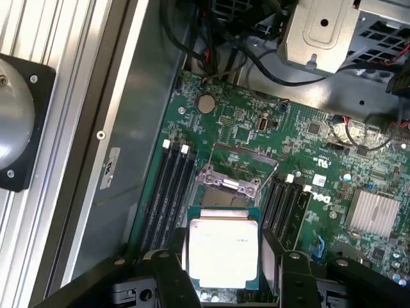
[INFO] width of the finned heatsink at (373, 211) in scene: 5 cm
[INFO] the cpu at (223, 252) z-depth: 14 cm
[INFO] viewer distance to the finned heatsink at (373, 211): 27 cm
